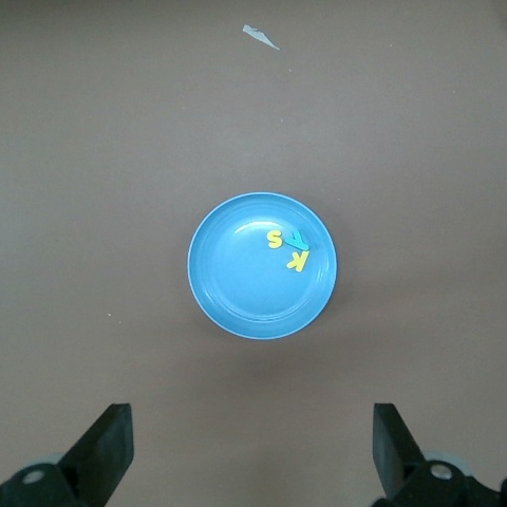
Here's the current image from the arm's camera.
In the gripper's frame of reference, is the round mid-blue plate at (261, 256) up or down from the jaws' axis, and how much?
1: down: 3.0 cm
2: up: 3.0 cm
2
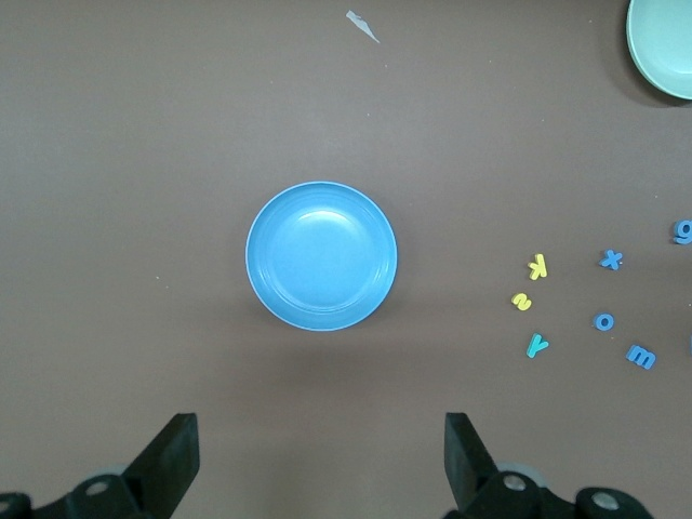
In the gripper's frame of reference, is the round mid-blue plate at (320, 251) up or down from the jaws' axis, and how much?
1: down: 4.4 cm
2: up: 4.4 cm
2
